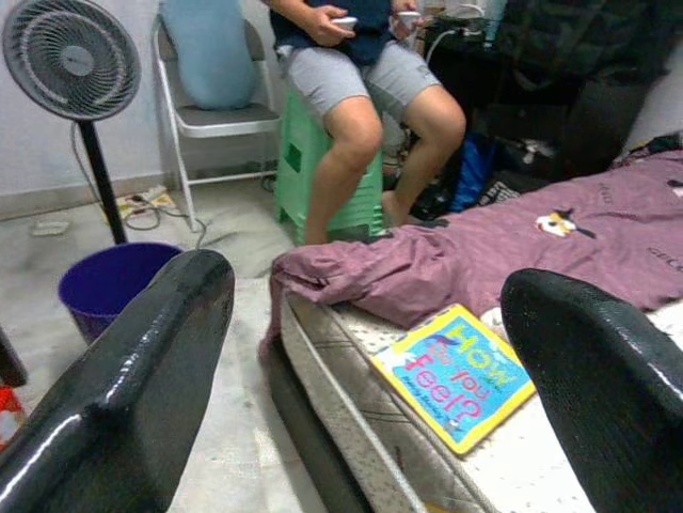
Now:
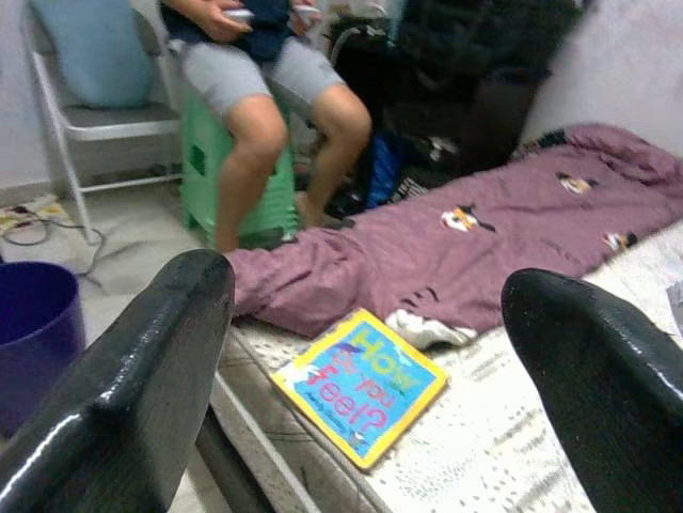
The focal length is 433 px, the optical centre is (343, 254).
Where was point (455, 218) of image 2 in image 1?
[551, 223]
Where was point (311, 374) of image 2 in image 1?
[408, 361]
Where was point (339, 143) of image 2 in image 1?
[433, 144]
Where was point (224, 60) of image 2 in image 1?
[327, 63]
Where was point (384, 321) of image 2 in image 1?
[479, 317]
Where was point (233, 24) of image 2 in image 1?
[338, 29]
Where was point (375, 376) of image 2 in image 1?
[469, 369]
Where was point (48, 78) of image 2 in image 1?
[169, 82]
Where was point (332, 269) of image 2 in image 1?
[430, 264]
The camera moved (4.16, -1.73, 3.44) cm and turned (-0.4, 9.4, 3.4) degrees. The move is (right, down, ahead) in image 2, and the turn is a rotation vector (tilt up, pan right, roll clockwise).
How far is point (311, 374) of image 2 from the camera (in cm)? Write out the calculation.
Same point in image 1: (408, 361)
Lens distortion: small
Corrected for the turn = (408, 361) rotated by (0.4, -9.4, -3.4) degrees = (343, 355)
Parallax in x = 343 - 311 = 32 px
Pixels from centre = 343 - 343 = 0 px
Depth = (focal length * move right - pixels from centre * move ahead) / parallax = (433 * 4.16 - 0 * 3.44) / 32 = (1801.28 - 0) / 32 = 1801.28 / 32 = 56.3 cm
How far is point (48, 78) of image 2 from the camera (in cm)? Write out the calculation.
Same point in image 1: (169, 82)
Lens distortion: small
Corrected for the turn = (169, 82) rotated by (0.4, -9.4, -3.4) degrees = (68, 77)
Parallax in x = 68 - 48 = 20 px
Pixels from centre = 68 - 343 = -275 px
Depth = (focal length * move right - pixels from centre * move ahead) / parallax = (433 * 4.16 - (-275) * 3.44) / 20 = (1801.28 - (-946)) / 20 = 2747.28 / 20 = 137.4 cm
